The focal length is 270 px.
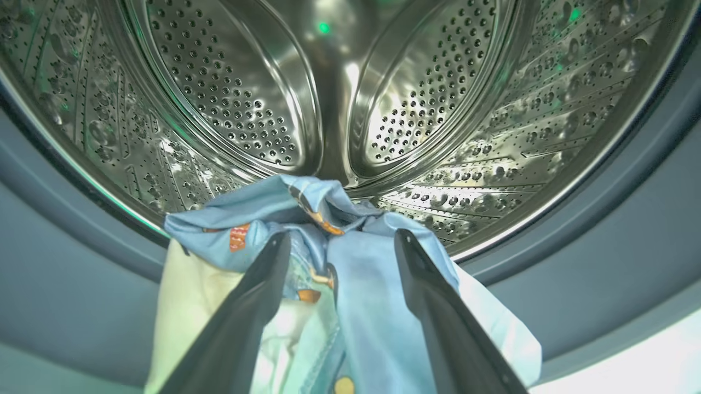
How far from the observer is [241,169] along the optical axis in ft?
1.329

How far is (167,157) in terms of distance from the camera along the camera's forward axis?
1.044 ft

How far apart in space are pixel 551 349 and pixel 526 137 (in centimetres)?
25.7

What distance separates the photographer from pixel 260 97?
1.198ft

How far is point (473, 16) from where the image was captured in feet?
1.090

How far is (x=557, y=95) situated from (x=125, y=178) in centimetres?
44.9

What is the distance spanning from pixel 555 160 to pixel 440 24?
0.677 feet

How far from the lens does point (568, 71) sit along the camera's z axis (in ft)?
0.890

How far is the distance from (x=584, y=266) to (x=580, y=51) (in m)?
0.246

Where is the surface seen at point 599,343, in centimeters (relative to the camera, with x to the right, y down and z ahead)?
(11.0, 6.7, 11.3)

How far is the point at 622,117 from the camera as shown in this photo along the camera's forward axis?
142 mm

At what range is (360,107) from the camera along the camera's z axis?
362mm

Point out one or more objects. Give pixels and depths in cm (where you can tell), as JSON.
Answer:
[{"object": "clothes", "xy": [361, 284]}, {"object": "steel drum", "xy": [437, 109], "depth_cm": 39.7}, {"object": "grey gasket", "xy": [602, 230], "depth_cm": 13.4}]

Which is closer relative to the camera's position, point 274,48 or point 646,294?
point 646,294

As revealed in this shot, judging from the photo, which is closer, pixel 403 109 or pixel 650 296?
pixel 650 296

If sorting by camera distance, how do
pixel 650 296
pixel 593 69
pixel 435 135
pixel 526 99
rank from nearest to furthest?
pixel 650 296 < pixel 593 69 < pixel 526 99 < pixel 435 135

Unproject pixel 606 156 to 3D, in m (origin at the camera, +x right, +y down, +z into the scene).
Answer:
(0.145, -0.019, 0.147)

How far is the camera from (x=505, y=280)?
15.7 cm
